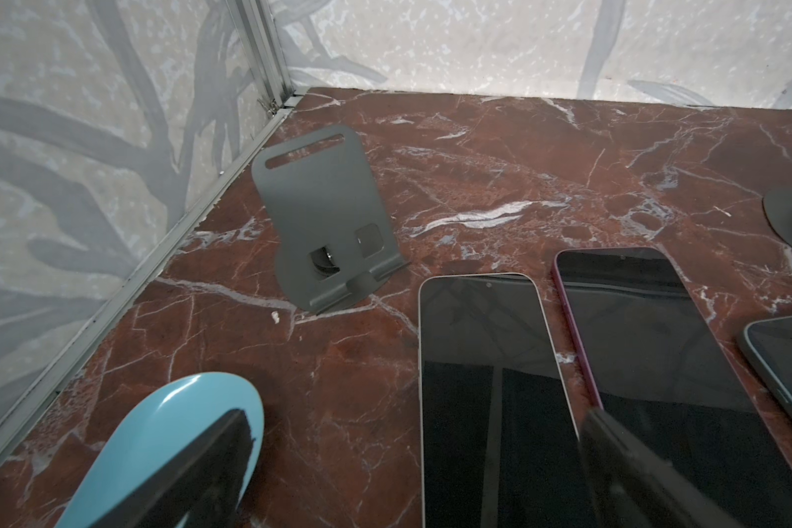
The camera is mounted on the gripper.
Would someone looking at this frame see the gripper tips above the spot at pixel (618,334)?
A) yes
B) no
B)
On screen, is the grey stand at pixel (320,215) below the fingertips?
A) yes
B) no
B)
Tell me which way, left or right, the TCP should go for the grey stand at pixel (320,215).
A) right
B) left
B)
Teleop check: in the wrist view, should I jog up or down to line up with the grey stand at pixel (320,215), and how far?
18 millimetres up
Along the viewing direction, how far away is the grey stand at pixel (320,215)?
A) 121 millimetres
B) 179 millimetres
B)
